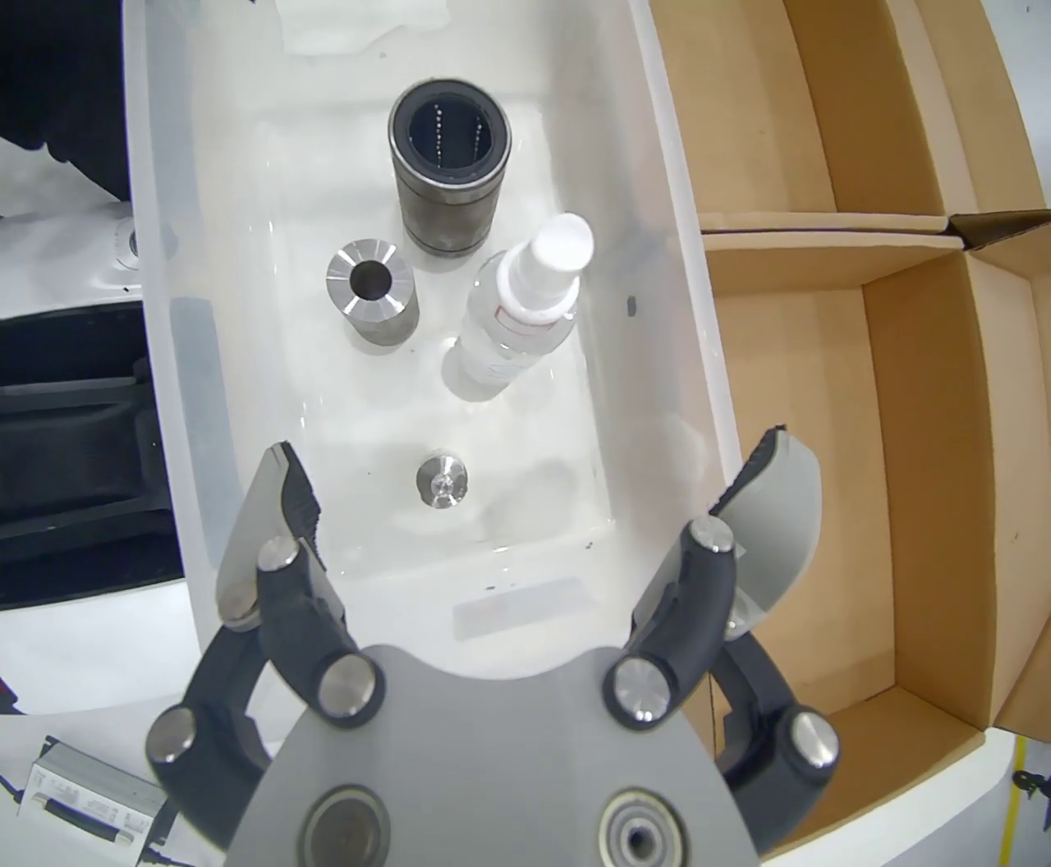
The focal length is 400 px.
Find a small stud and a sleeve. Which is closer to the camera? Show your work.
Small stud: pixel (442, 480), depth: about 21.8 cm
Sleeve: pixel (374, 290), depth: about 18.4 cm
Depths: 18.4 < 21.8
Answer: sleeve
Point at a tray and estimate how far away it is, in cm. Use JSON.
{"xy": [158, 346], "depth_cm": 11.8}
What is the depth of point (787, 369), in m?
0.26
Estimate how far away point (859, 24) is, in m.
0.23
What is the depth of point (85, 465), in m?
0.45
